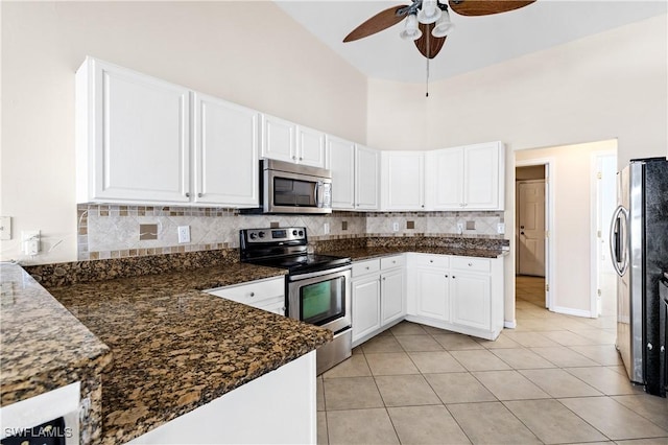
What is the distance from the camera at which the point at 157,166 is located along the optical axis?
1.86m

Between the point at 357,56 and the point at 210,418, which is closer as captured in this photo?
the point at 210,418

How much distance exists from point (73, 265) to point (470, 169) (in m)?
3.66

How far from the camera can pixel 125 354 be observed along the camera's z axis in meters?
0.79

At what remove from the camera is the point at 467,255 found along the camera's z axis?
3277mm

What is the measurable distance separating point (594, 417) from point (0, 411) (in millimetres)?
2784

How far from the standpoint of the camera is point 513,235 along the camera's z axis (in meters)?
3.59

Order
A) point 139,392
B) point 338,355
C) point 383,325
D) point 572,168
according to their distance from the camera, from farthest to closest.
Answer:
point 572,168, point 383,325, point 338,355, point 139,392

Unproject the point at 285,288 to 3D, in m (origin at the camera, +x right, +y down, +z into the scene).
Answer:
(-0.34, 0.47, 2.22)

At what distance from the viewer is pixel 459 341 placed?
3.21m

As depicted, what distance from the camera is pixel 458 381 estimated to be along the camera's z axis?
242 centimetres

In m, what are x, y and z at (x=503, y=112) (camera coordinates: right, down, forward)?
(2.00, -1.30, 3.70)

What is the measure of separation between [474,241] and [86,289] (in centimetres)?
369

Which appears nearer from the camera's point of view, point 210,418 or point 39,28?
point 210,418

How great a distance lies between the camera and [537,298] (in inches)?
193

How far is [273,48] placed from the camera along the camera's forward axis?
2982 mm

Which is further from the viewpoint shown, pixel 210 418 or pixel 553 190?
pixel 553 190

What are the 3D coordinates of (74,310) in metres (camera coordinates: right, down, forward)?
(-1.00, 0.34, 1.21)

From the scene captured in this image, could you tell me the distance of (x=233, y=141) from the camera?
7.38ft

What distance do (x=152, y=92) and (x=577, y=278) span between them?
4.96m

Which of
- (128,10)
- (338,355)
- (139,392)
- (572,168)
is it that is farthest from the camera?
(572,168)

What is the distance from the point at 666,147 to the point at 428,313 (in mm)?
2655

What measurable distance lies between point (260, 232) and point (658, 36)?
4.03m
